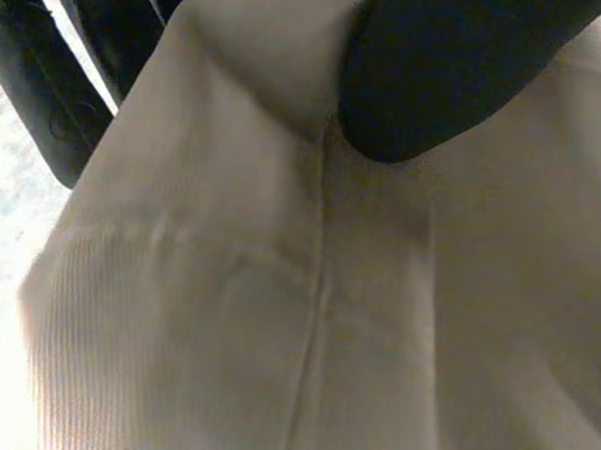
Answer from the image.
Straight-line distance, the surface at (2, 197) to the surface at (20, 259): 0.060 meters.
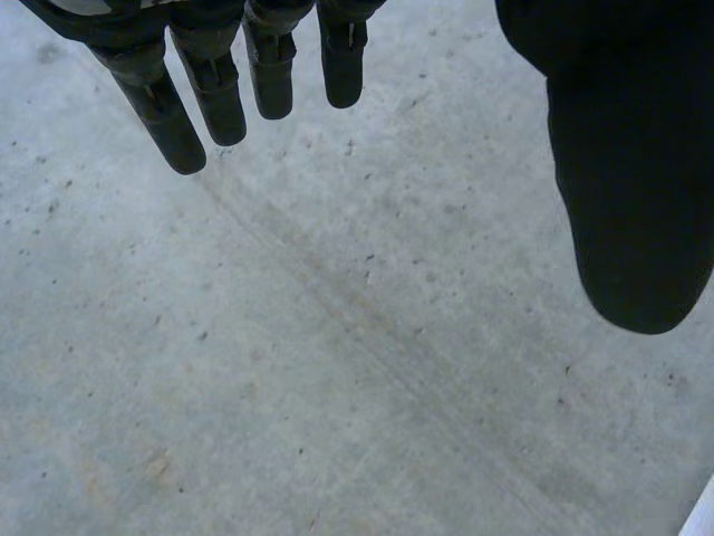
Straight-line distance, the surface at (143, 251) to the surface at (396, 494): 0.413 meters.
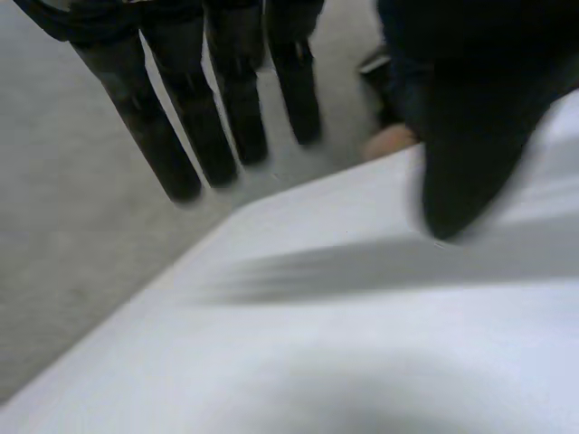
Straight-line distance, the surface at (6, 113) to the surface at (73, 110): 0.109 meters.
